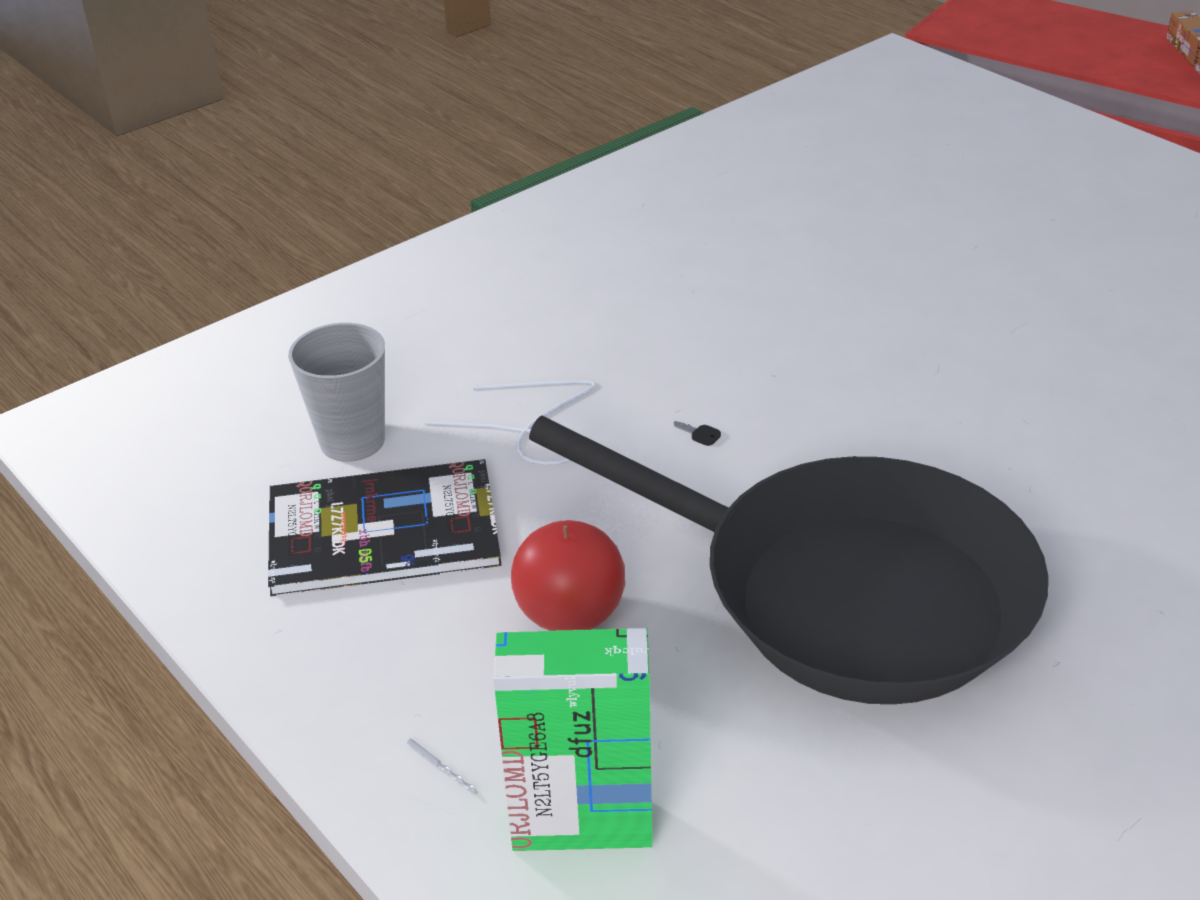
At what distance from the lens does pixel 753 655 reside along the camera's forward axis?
108.9 centimetres

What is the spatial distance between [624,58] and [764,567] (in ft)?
10.147

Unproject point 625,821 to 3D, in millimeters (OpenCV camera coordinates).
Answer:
(16, 230, 946)

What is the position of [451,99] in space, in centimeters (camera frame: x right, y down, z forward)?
(-37.7, -89.0, 387.7)

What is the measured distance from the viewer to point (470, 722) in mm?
1049

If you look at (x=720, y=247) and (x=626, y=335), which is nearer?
(x=626, y=335)

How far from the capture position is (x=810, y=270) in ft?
4.870

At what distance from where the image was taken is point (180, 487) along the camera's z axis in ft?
4.123

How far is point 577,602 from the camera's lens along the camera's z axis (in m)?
1.066

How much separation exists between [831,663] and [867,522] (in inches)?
6.10

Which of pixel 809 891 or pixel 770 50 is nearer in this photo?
pixel 809 891

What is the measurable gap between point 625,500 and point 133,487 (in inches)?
16.01

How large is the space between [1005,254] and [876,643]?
561mm

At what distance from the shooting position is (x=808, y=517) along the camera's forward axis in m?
1.187

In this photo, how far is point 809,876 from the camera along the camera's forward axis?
94.3 centimetres

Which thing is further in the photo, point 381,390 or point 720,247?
point 720,247

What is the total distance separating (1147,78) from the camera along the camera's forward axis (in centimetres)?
237.7
